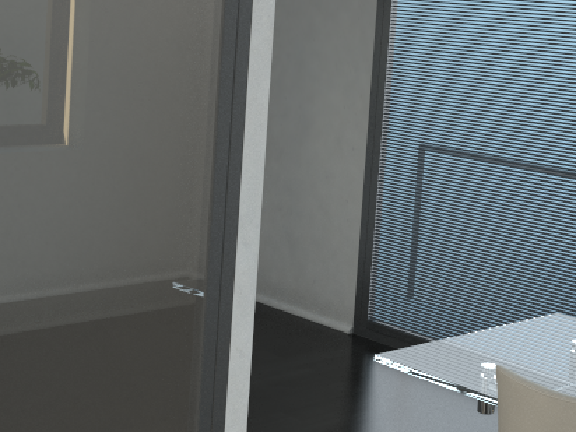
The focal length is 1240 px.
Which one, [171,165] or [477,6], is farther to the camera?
[477,6]

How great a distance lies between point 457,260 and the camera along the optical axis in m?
6.09

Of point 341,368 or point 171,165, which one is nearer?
point 171,165

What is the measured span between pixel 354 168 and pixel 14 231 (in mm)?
4785

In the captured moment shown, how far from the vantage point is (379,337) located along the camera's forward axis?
651cm

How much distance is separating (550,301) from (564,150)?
0.69 metres

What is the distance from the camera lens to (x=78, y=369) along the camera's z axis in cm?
195

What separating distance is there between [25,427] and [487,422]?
378 centimetres

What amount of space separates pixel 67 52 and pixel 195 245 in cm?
41

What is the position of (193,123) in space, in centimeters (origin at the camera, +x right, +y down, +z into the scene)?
(-15, -15, 201)

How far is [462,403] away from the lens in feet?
18.5

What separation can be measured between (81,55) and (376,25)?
15.2ft

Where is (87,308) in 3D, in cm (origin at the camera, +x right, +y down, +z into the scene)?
(-31, 14, 194)

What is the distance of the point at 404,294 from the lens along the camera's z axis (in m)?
6.37

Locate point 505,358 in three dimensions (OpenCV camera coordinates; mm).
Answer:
(659, 429, 3796)

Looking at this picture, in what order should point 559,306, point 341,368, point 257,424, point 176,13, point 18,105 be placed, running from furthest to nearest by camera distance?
point 341,368
point 559,306
point 257,424
point 176,13
point 18,105

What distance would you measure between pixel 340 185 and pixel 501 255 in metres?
1.11

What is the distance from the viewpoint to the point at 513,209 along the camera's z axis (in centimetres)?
581

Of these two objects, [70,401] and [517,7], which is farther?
[517,7]

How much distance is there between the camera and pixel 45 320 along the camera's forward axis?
1889mm

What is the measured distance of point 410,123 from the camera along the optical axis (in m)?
6.25

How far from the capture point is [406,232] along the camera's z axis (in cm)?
633

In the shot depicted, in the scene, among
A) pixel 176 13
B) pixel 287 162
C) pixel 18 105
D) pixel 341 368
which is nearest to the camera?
pixel 18 105
